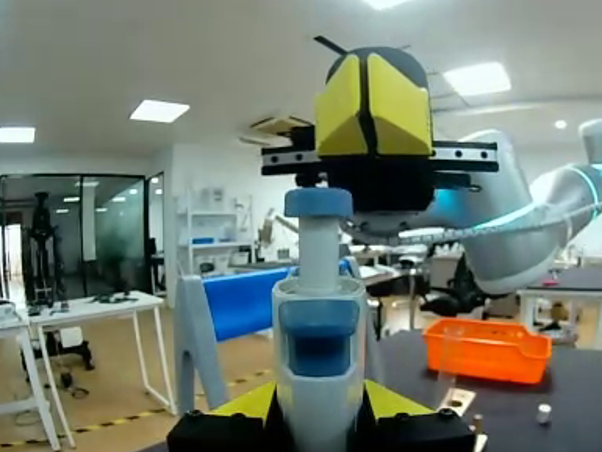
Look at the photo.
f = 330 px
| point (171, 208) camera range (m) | 4.91 |
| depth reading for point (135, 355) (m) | 2.71 |
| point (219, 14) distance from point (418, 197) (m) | 2.46 |
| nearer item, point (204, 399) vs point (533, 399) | point (533, 399) |
